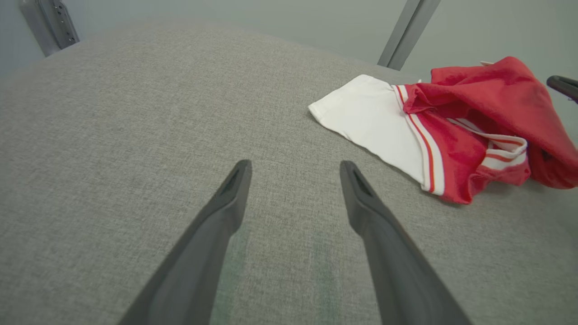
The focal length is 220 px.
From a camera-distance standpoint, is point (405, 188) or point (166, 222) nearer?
point (166, 222)

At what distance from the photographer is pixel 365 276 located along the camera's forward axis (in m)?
0.130

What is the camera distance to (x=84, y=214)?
0.401ft

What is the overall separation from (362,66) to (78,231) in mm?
373

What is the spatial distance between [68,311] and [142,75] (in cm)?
19.9

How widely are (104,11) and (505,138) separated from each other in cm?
95.4

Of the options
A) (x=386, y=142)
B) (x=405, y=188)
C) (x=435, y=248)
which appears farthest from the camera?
(x=386, y=142)

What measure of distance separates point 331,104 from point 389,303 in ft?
0.630

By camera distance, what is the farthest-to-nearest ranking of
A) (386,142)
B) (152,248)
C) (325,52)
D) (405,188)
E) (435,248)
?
(325,52) → (386,142) → (405,188) → (435,248) → (152,248)

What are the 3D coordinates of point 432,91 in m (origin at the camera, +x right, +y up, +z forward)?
(0.149, 0.067, 0.224)

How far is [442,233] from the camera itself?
0.156 metres

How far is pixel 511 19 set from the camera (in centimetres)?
52.2

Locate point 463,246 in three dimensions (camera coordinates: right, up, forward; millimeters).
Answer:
(125, -65, 153)

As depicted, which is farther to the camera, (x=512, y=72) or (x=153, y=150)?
(x=512, y=72)

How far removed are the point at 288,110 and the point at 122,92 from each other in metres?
0.152

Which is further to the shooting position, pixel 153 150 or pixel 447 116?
pixel 447 116

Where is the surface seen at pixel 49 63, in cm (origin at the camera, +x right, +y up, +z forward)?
(-25.3, 9.7, 21.7)

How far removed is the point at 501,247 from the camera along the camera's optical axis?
15.7cm

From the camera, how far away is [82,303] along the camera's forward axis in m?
0.098

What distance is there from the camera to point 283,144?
183 millimetres

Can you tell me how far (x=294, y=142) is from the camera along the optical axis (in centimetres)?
18.6

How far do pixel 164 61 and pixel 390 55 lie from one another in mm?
617

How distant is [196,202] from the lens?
13.9 centimetres
